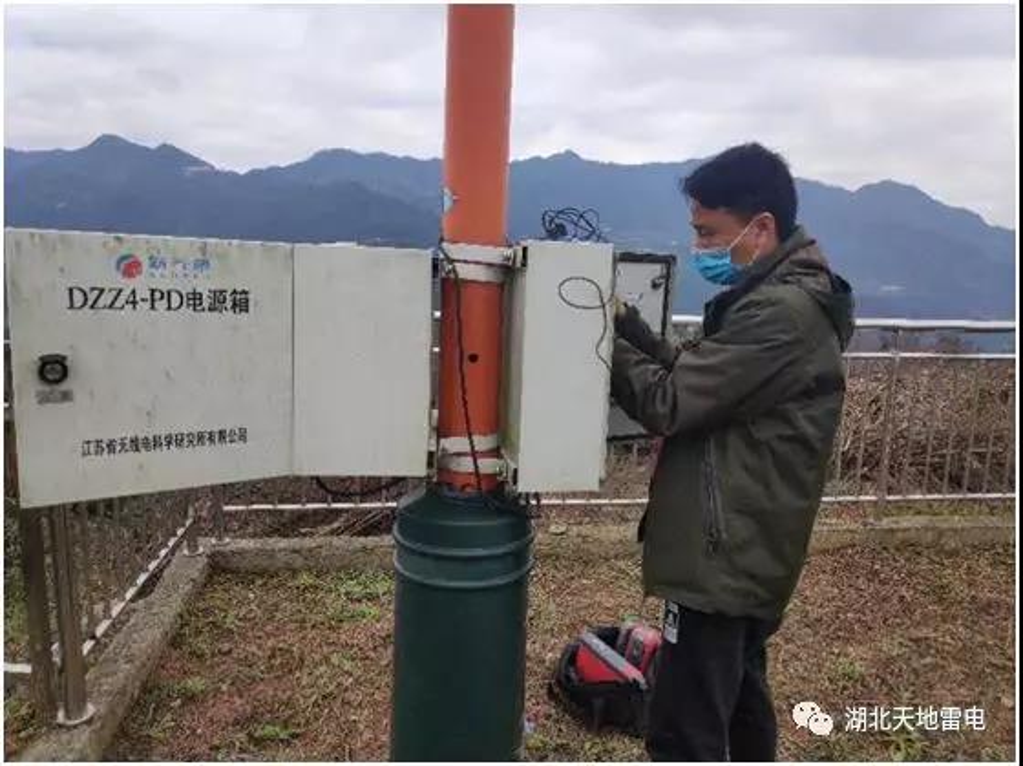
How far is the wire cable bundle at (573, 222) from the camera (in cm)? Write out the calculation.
Edge pixels: (541, 223), (602, 225)
True span ≈ 17.8 cm
Span in pixels = sqrt((602 - 541)^2 + (225 - 223)^2) = 61 px
Focal length ≈ 820 px
Depth = focal length * true span / span in pixels = 820 * 17.8 / 61 = 239.3 cm
